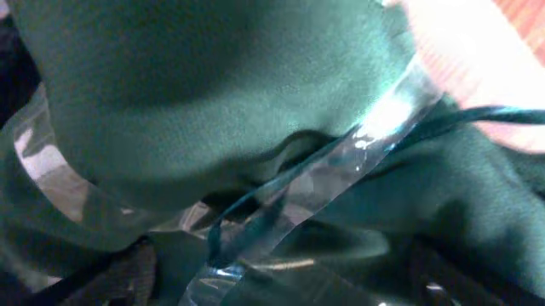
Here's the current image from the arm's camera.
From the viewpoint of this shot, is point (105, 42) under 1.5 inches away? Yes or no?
no
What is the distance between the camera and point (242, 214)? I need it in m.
0.091 meters
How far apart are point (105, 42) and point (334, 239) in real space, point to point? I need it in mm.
87 millimeters
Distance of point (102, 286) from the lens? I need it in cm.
7.0 centimeters
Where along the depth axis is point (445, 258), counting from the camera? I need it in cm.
7.5 centimeters
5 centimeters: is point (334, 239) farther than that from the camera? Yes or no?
yes
